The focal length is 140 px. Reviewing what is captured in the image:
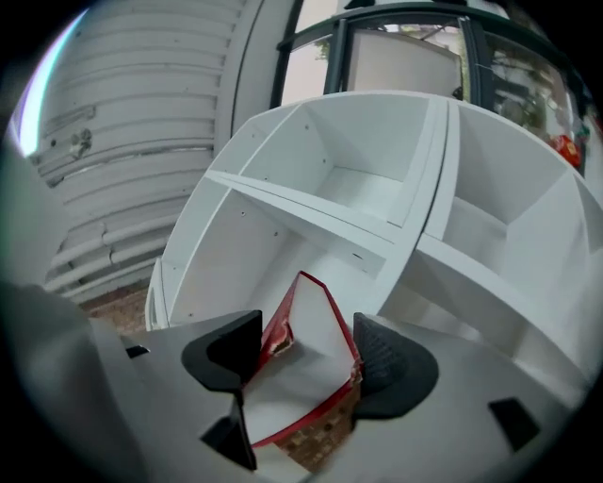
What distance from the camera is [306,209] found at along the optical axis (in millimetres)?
166

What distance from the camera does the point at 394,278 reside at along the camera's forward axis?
101 mm

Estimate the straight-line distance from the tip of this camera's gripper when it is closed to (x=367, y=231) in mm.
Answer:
93

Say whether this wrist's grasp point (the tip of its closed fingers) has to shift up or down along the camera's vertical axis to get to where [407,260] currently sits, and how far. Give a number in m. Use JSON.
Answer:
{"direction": "up", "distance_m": 0.038}

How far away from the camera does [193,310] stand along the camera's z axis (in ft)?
1.035

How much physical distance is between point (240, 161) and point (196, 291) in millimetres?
508

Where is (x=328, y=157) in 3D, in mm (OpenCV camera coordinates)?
(84, -291, 444)

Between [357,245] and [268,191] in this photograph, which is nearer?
[357,245]

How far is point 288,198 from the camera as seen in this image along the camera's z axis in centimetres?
18.7

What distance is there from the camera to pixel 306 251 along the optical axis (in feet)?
1.414

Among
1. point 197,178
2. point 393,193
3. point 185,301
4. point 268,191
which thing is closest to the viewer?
point 268,191

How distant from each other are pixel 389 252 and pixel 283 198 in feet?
0.483

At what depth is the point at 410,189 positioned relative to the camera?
0.378 ft

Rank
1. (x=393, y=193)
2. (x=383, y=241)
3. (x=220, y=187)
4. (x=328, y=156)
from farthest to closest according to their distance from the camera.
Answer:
1. (x=220, y=187)
2. (x=328, y=156)
3. (x=393, y=193)
4. (x=383, y=241)

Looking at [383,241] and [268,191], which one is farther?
[268,191]

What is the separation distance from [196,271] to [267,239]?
208 mm

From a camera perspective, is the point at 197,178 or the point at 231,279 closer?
the point at 231,279

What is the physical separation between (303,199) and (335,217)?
2.03 inches

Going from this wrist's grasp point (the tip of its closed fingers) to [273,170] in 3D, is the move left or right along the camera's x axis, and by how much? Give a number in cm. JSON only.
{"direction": "left", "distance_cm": 6.8}

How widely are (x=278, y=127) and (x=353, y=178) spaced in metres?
0.278

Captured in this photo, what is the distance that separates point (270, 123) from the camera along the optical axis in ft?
1.403

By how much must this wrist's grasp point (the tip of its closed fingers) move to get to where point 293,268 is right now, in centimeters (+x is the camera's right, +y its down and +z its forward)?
(-2.5, 2.9, 32.7)

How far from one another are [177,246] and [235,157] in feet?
1.437

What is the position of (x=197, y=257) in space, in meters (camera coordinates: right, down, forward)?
(-0.242, 0.034, 0.280)

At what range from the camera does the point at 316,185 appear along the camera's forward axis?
46.5 centimetres

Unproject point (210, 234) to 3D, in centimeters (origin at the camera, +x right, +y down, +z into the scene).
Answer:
(-20.8, -1.7, 28.5)

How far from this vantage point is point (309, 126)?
0.336 meters
